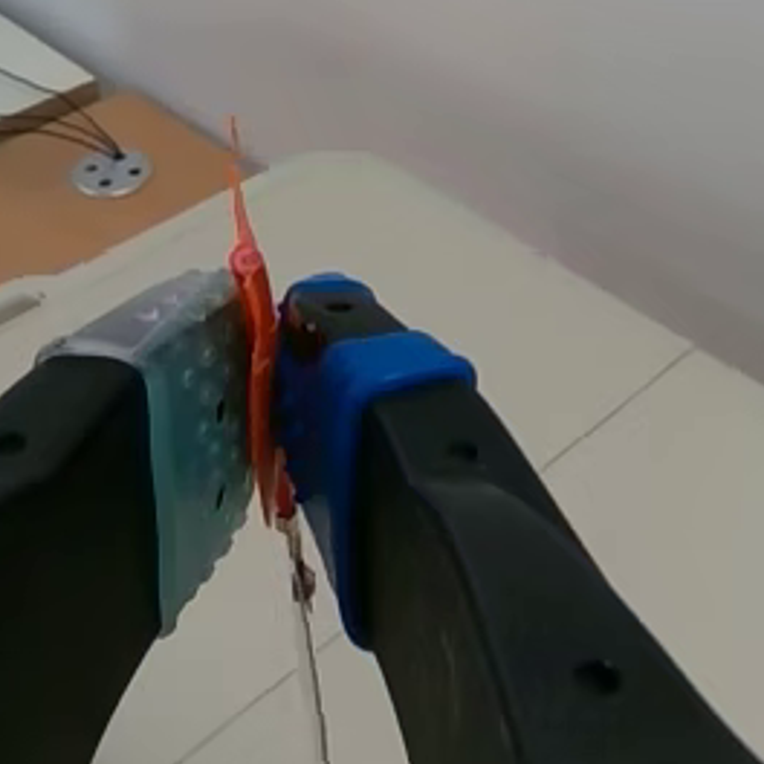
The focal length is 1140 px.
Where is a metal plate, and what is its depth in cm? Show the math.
Position in the image: (102, 175)
Endpoints: (73, 173), (151, 173)
Span in the image = 151 - 73 = 78 px
Actual span ≈ 7.3 cm
Distance from the camera = focal length · actual span / span in the image = 1140 · 7.3 / 78 = 106.7 cm
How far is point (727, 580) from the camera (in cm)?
46.5
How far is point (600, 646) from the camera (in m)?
0.068
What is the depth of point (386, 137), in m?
0.906
